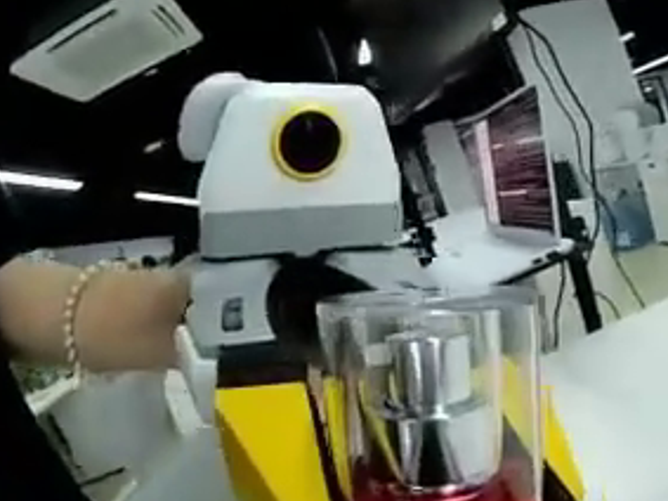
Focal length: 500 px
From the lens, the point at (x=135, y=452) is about 315 centimeters away.
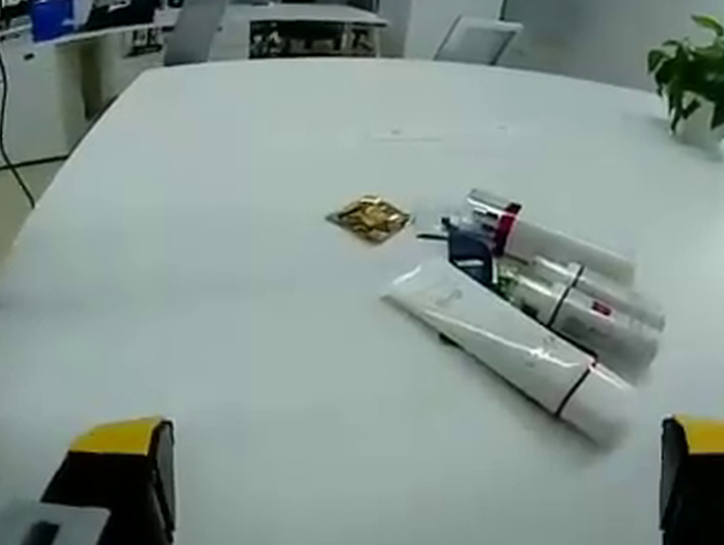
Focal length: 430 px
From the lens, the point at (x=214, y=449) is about 22 centimeters away.
